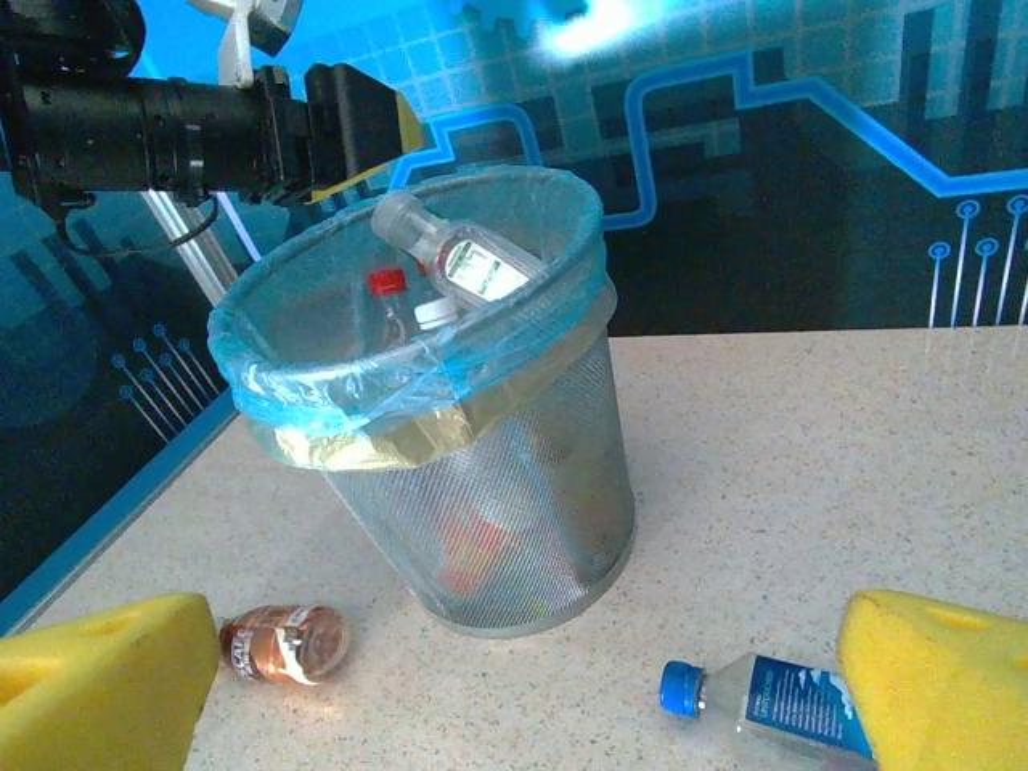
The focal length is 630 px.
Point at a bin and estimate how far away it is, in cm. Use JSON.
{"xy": [466, 440], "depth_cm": 33.2}
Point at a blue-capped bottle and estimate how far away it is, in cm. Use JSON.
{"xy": [776, 710], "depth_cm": 34.1}
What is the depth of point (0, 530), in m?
0.72
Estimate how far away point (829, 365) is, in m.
0.63
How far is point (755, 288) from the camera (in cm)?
67.9
